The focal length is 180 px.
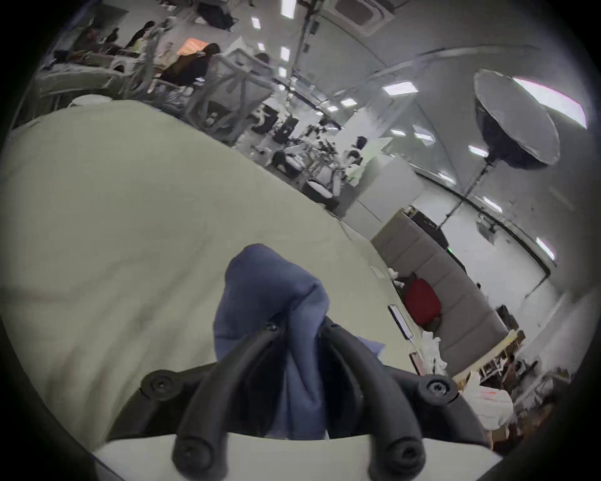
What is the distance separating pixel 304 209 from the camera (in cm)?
83.7

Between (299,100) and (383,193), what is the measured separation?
208.95 inches

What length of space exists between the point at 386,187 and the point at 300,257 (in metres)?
3.19

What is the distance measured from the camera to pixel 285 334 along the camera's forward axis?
0.09 m

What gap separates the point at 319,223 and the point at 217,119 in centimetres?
102.7

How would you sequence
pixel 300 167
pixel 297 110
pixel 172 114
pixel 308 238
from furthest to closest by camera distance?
pixel 297 110 → pixel 300 167 → pixel 172 114 → pixel 308 238

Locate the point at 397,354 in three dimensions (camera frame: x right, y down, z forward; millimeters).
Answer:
(286, 338, 411)

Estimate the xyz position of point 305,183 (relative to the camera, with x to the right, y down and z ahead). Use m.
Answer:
(0.069, -1.028, 3.087)

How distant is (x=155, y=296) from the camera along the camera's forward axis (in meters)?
0.17

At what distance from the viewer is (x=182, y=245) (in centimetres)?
25.2

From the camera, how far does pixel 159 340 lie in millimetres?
135

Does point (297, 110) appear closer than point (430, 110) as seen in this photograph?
No

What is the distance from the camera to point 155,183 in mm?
295

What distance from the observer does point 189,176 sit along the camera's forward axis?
40.3 centimetres

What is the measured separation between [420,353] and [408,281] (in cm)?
39.3

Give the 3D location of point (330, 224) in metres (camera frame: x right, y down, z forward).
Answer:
(0.153, -0.085, 0.933)

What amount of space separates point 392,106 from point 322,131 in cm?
347.2

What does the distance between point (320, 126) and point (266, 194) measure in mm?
3387

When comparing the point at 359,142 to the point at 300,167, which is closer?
the point at 359,142

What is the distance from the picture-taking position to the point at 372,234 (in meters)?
3.53

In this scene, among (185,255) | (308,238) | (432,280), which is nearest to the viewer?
(185,255)

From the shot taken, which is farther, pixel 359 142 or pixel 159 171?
pixel 359 142

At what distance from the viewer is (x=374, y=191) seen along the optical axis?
3.08 metres
